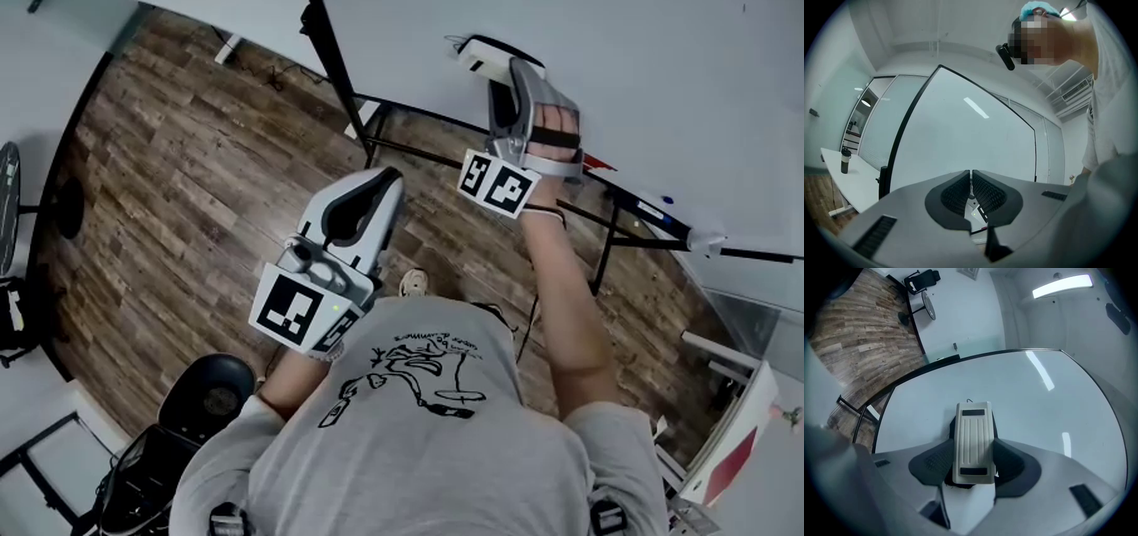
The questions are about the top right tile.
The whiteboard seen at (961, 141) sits 34 centimeters from the camera.
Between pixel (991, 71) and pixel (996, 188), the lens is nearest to pixel (996, 188).
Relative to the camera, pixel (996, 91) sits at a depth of 128 centimeters.
